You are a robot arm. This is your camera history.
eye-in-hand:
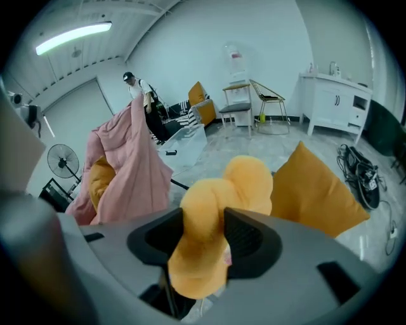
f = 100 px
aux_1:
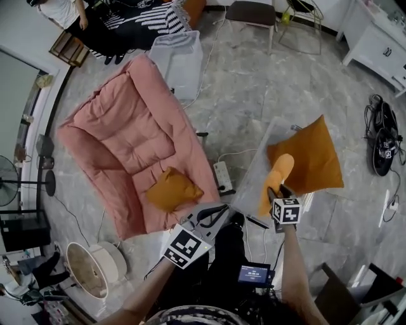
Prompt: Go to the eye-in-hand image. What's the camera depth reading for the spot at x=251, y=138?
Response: Approximately 119.4cm.

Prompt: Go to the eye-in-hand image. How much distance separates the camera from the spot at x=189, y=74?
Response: 149.7cm or so.

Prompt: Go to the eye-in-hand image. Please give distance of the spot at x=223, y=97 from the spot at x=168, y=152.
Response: They're about 142.5cm apart.

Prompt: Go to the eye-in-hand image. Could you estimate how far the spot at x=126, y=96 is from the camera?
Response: It's about 202.4cm away.

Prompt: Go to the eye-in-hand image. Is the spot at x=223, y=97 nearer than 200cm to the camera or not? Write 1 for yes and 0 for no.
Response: 1

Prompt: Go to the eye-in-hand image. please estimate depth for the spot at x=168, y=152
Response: Its depth is about 103.5cm.

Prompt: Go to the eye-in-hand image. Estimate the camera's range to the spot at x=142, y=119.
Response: Depth: 39.1cm.

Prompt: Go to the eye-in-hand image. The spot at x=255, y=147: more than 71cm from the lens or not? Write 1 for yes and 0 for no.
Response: 1

